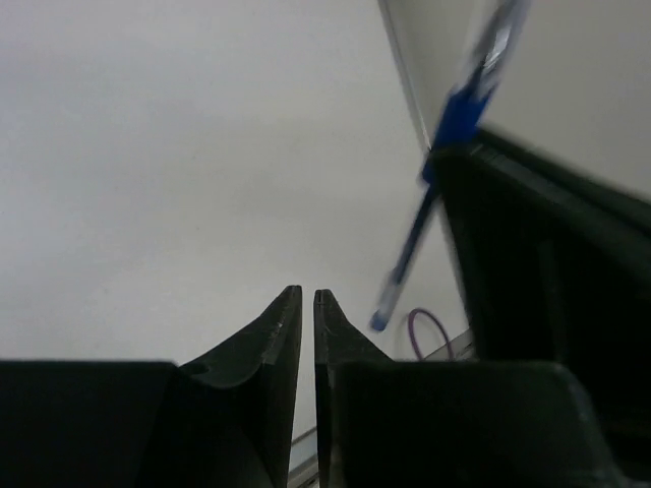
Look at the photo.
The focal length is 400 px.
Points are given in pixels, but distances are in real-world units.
Going straight from the spot at (17, 44) to the spot at (37, 310) covers 20.6 centimeters.
The spot at (398, 329) has a depth from the camera of 52.3 centimeters.
Comparing the spot at (361, 56) and the spot at (614, 199), the more distant object is the spot at (361, 56).
In terms of distance to the camera, between the spot at (79, 328) and the spot at (366, 159) the larger belongs to the spot at (366, 159).
